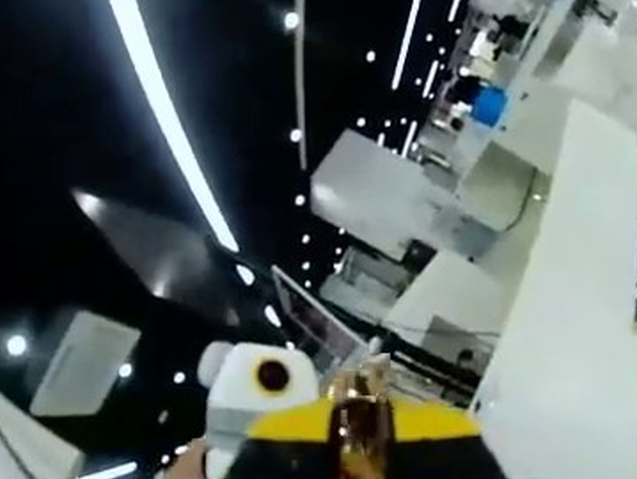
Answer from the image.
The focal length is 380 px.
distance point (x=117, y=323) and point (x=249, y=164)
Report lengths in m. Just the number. 2.17
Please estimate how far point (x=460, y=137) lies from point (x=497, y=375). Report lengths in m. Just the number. 3.16
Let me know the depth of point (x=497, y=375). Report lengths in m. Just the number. 0.49
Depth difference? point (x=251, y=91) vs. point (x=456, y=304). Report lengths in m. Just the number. 1.29
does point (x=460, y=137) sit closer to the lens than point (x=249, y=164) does Yes.
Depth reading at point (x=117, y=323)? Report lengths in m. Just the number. 2.50
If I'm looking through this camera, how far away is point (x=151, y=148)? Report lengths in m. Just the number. 2.60
